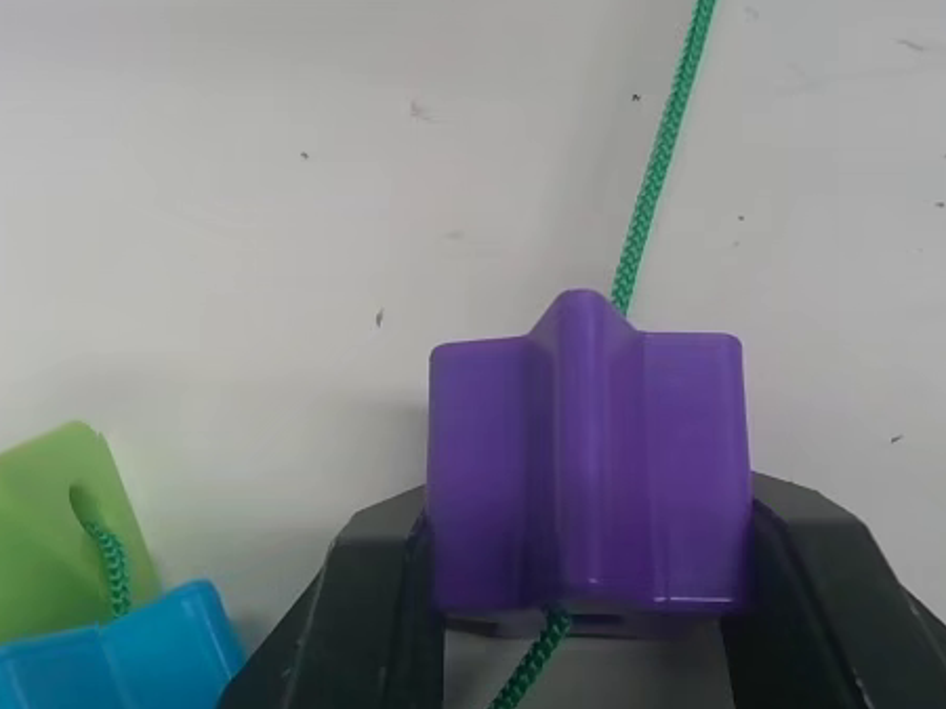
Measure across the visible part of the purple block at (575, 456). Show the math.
Real size ~ 3.3 cm
Edge pixels: (427, 456), (747, 456)
Size in pixels = 747 - 427 = 320 px
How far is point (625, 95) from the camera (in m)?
0.123
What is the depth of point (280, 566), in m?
0.107
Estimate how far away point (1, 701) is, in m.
0.074
